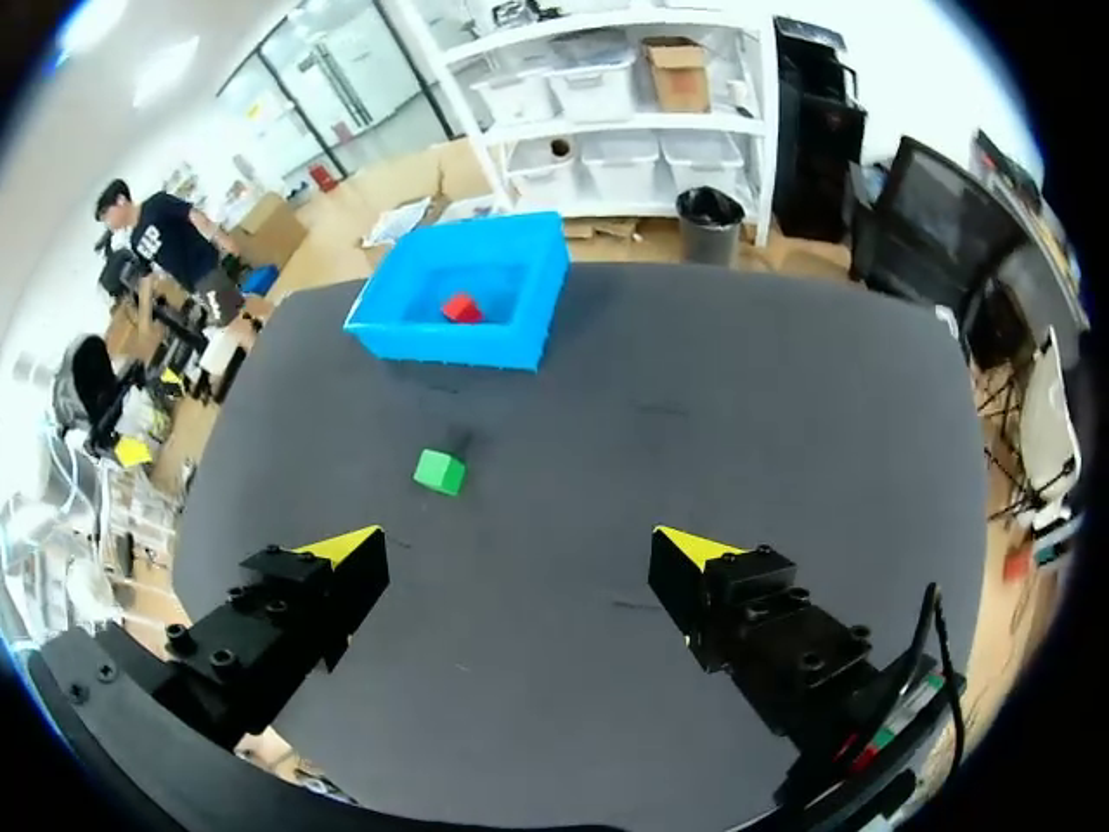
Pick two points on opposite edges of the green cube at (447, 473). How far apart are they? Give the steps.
Real size ≈ 4.3 cm
Opposite edges: (419, 462), (464, 480)
Size in the image = √((464 − 419)² + (480 − 462)²) = 48 px
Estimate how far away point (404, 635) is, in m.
0.266
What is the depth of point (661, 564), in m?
0.111
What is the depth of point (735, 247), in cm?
110.9
